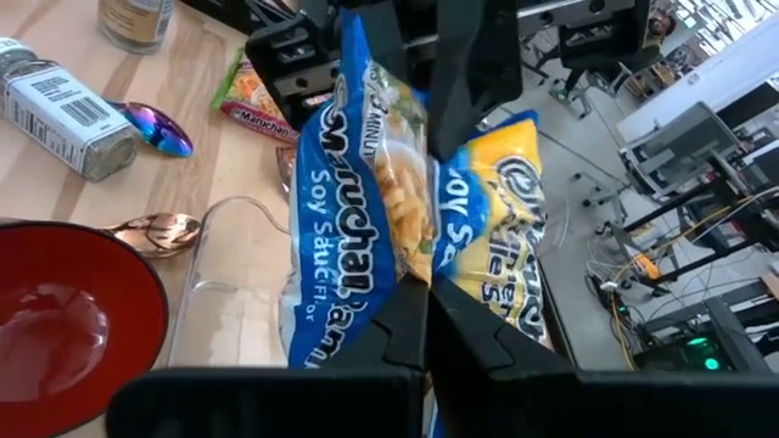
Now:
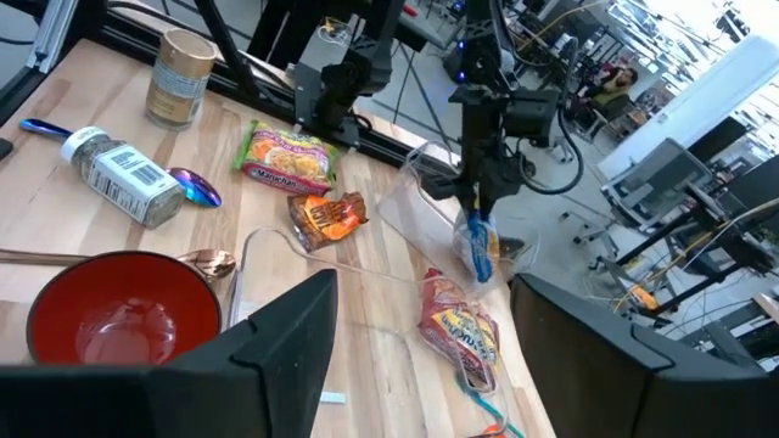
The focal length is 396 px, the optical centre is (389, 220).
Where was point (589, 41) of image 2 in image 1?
out of view
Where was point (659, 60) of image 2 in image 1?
[698, 13]
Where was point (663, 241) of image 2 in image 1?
[675, 211]
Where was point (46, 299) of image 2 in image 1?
out of view
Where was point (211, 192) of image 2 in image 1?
[180, 137]
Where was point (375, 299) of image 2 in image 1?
hidden
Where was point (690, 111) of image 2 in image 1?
[724, 73]
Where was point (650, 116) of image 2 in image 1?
[679, 76]
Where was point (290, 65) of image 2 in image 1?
out of view
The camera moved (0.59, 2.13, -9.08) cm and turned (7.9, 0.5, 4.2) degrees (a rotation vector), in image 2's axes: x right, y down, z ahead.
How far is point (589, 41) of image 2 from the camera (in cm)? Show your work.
Same point in image 1: out of view, so can't triangulate
Depth by eye ≈ 481.8 cm
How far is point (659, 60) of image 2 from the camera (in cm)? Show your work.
Same point in image 1: (698, 13)
Lens distortion: small
With the camera's turn undone = (698, 13) rotated by (-7.9, -0.5, -4.2) degrees = (661, 59)
Parallax in x = 661 - 659 = 2 px, too small to triangulate
Depth by eye ≈ 468.9 cm
